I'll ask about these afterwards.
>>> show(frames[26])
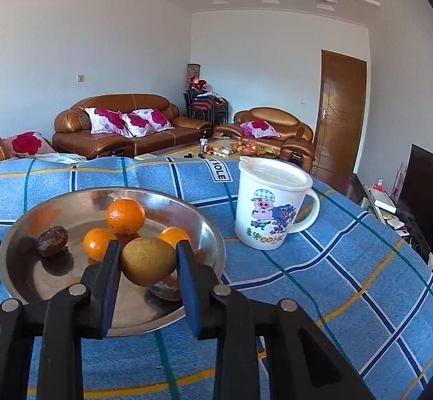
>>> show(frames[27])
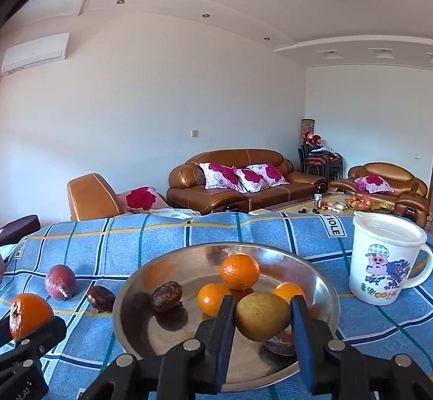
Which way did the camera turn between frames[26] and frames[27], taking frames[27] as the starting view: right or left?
right

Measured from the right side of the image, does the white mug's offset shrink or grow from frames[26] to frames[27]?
shrink

